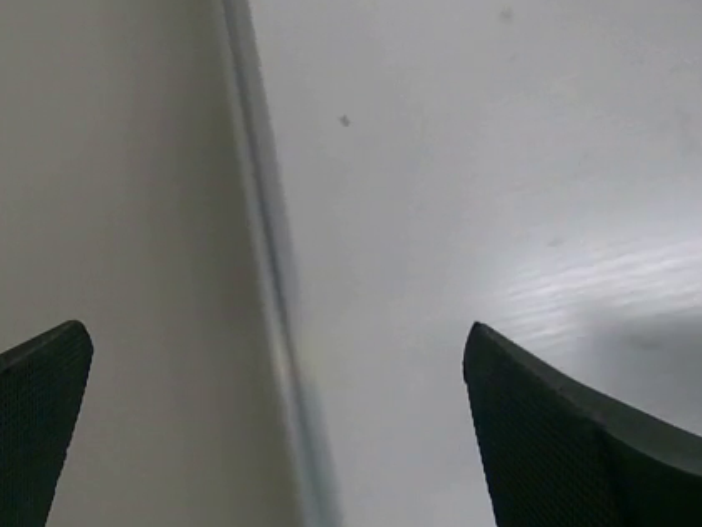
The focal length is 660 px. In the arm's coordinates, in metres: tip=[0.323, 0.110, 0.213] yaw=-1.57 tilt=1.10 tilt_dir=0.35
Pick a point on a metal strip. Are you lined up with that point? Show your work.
Metal strip: at (269, 237)
Where the gripper would land, going straight down: (523, 335)
Offset right in the image ≈ -0.153 m
Offset up in the image ≈ 0.059 m
Image right, in the arm's axes = (cos(yaw), sin(yaw)) = (cos(-1.57), sin(-1.57)) = (0.001, -1.000)
Image up, in the arm's axes = (-sin(yaw), cos(yaw)) = (1.000, 0.001)
Move = offset right × image right + offset up × image up = -0.153 × (0.001, -1.000) + 0.059 × (1.000, 0.001) = (0.059, 0.153) m
New position = tip + move = (0.323, 0.110) + (0.059, 0.153) = (0.382, 0.263) m
Distance to move = √(0.059² + 0.153²) = 0.164 m
Lined up (within 0.02 m)? 0.164 ≥ 0.02, so no
